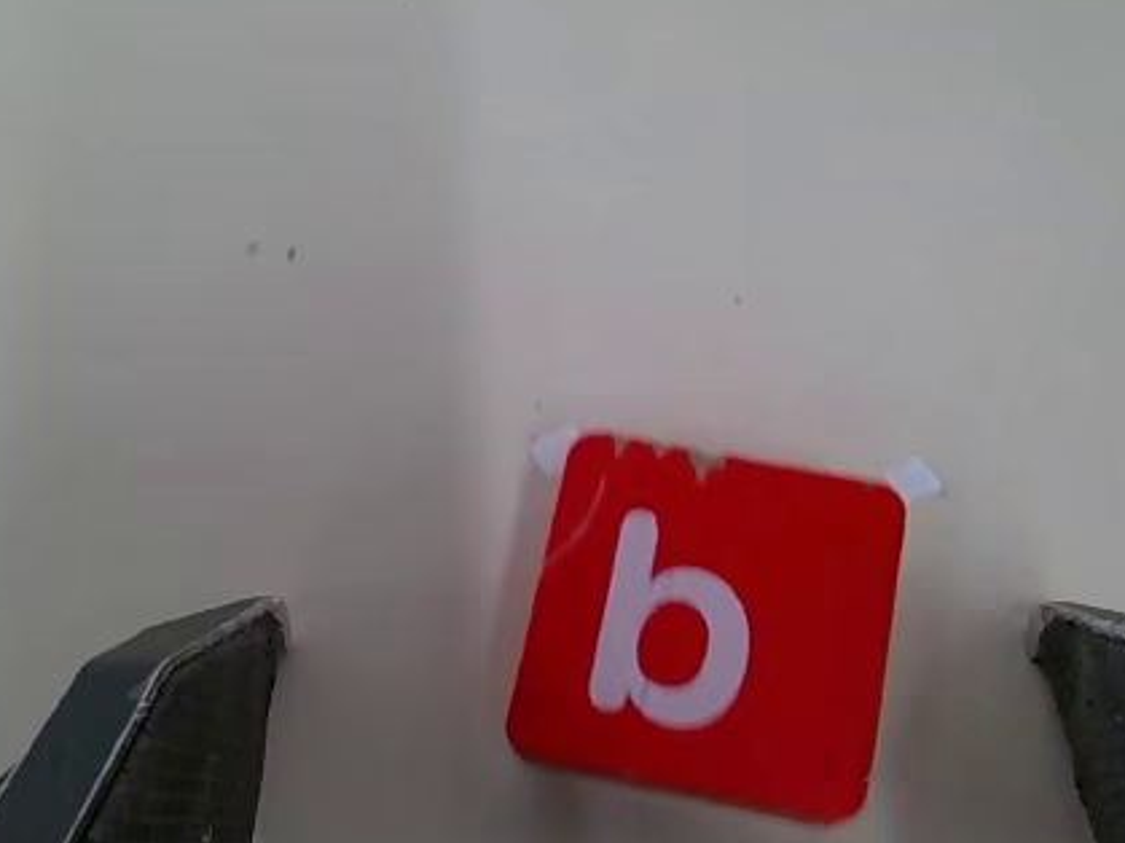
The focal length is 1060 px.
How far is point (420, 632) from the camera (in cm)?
10.4
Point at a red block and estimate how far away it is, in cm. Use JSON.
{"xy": [704, 659], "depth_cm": 9.4}
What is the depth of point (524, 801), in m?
0.10
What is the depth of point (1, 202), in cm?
12.0
